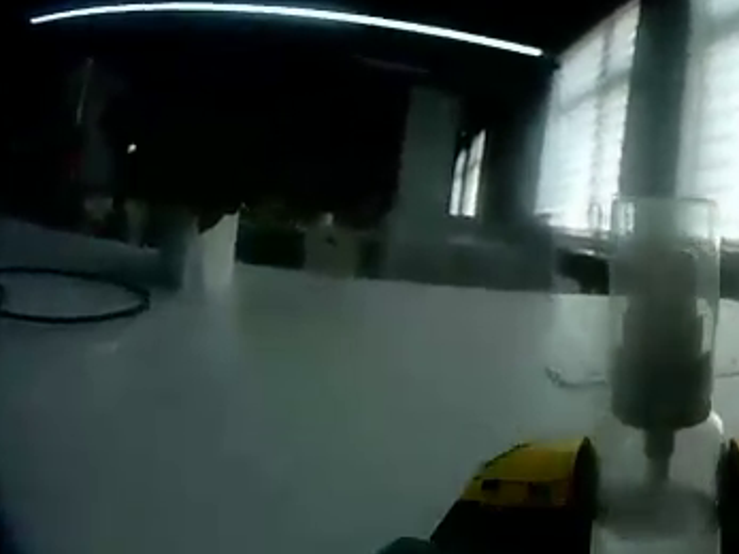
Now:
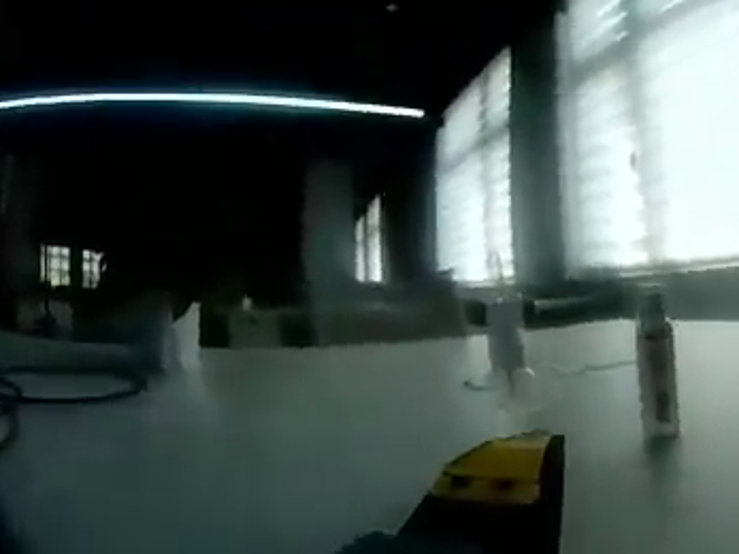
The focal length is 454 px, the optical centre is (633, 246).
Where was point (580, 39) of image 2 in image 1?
out of view
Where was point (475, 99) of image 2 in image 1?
[598, 44]
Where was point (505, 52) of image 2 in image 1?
[635, 0]
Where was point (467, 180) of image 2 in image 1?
[579, 126]
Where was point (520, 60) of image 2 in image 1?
[649, 11]
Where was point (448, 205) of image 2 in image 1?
[555, 150]
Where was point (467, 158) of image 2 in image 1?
[581, 104]
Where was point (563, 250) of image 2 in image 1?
[672, 213]
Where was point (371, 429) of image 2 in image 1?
[399, 445]
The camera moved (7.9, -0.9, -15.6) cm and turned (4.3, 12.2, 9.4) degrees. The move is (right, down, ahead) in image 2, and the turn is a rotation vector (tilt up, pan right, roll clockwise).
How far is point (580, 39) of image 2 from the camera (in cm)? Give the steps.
Same point in image 1: out of view, so can't triangulate
Depth by eye ≈ 250.6 cm
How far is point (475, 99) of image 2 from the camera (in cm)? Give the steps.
Same point in image 1: (598, 44)
Lens distortion: too large to triangulate
Depth by eye ≈ 363.9 cm
